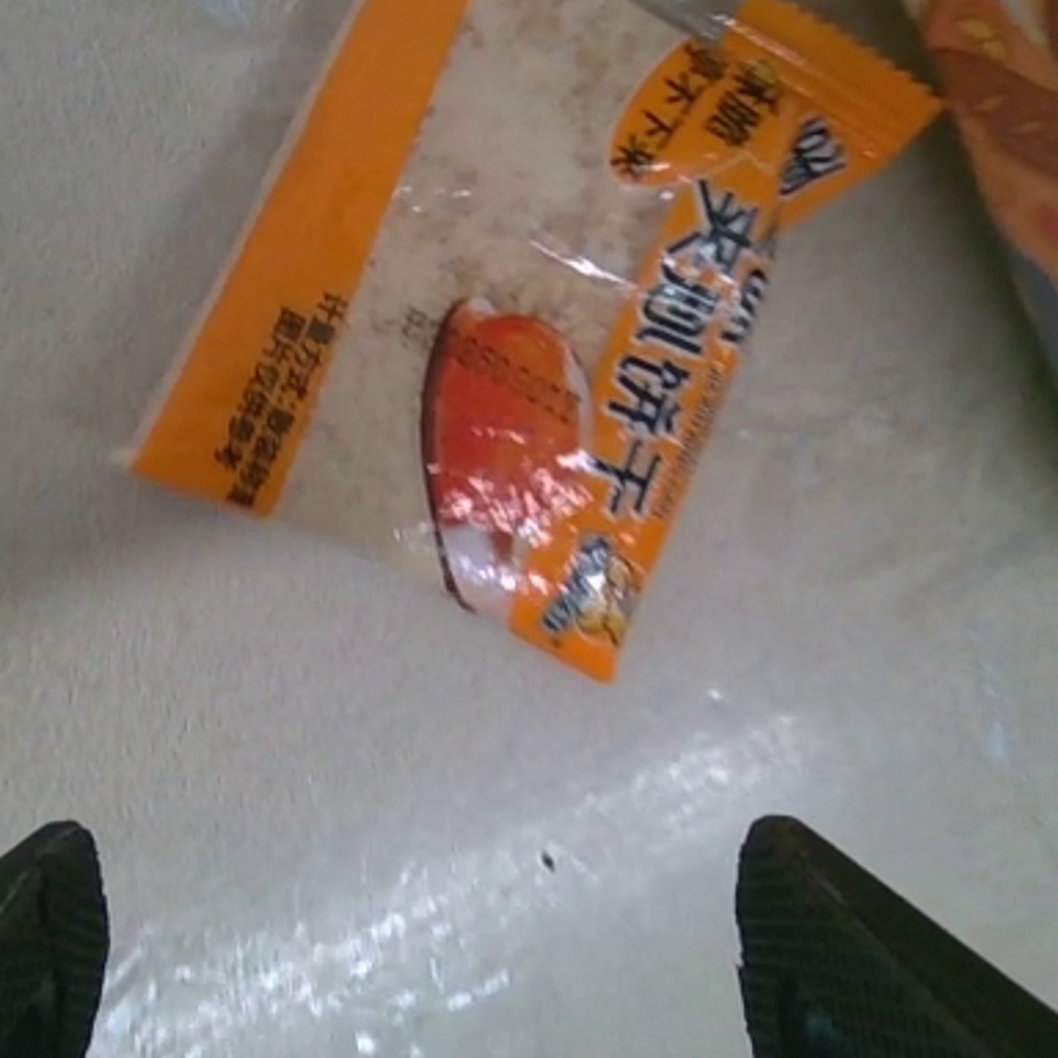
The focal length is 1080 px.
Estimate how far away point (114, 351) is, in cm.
14.3
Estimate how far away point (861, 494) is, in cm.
17.7
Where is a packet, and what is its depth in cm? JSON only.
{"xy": [461, 351], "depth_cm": 14.0}
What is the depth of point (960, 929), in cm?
19.1
